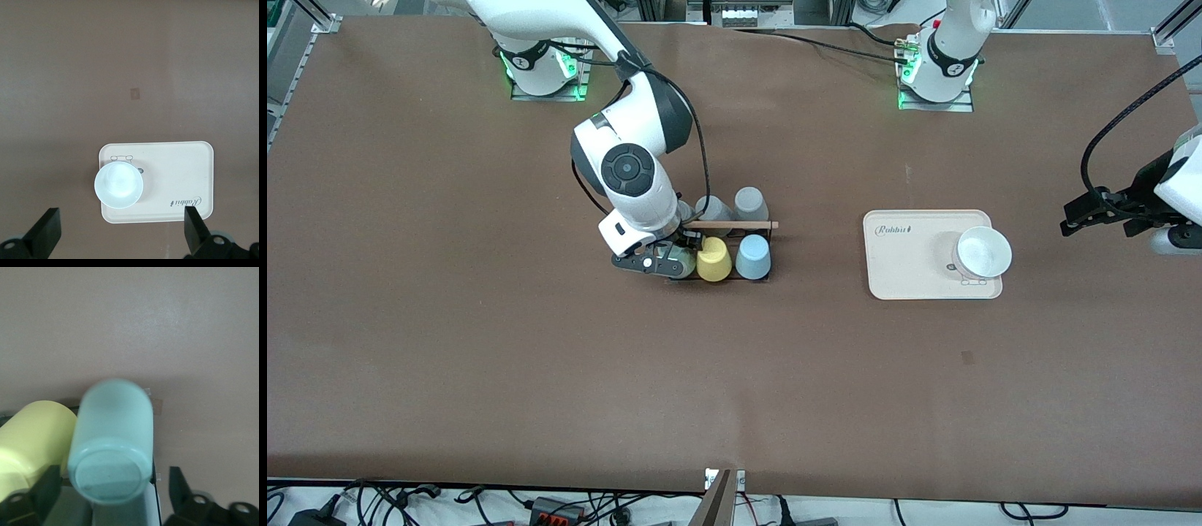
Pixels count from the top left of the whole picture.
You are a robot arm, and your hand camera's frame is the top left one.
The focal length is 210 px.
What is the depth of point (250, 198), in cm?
58.1
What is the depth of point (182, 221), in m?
0.581
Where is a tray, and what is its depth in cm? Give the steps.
Location: (178, 177)
Endpoints: (156, 143), (158, 221)
Size in pixels = √((158 - 156)² + (221 - 143)²) = 78 px
Real size ≈ 21.8 cm
Depth = focal length · real size / size in pixels = 210 · 21.8 / 78 = 58.7 cm
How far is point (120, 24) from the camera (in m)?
0.534
